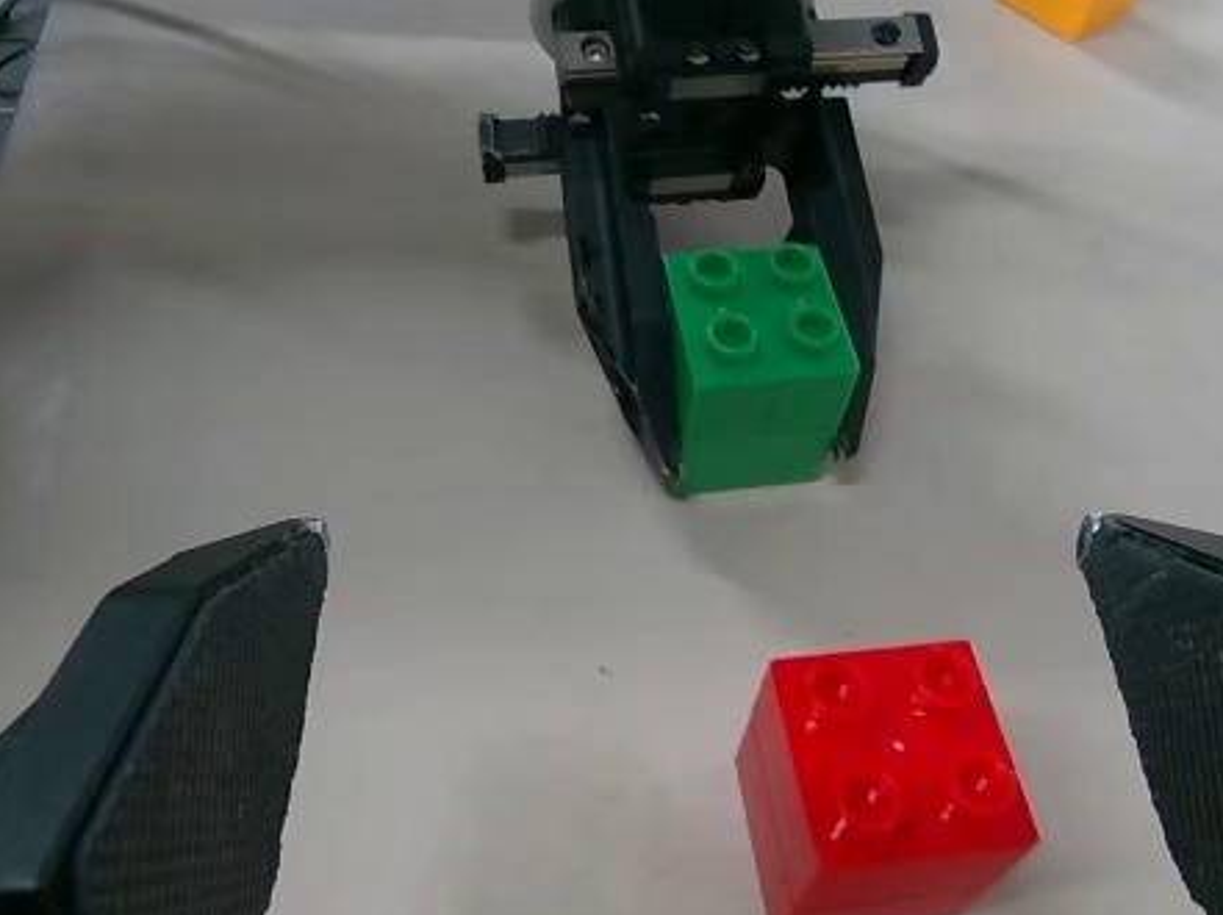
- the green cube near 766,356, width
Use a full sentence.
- From the image, the width of the green cube near 766,356 is estimated at 32 mm.
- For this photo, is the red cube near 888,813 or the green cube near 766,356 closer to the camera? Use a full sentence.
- Looking at the red cube near 888,813 and the green cube near 766,356, the camera sits closer to the red cube.
